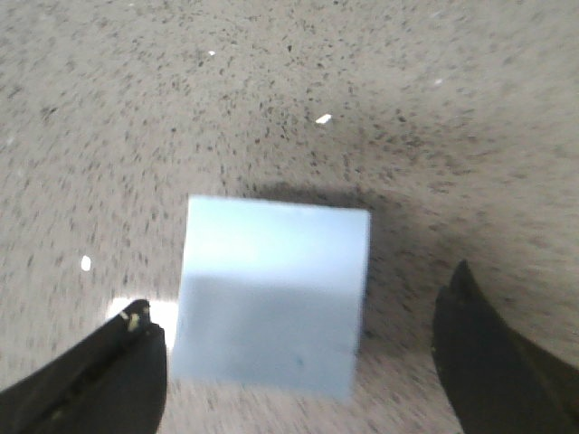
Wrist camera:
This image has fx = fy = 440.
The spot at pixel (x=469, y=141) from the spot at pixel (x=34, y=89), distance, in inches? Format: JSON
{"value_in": 8.0}
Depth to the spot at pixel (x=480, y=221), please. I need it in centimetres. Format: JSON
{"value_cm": 19.5}
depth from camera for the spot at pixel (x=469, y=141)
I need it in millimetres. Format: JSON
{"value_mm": 199}
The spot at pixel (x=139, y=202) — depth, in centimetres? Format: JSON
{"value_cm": 20.5}
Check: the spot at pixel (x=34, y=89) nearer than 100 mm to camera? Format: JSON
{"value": false}
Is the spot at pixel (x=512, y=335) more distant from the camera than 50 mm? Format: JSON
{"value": true}
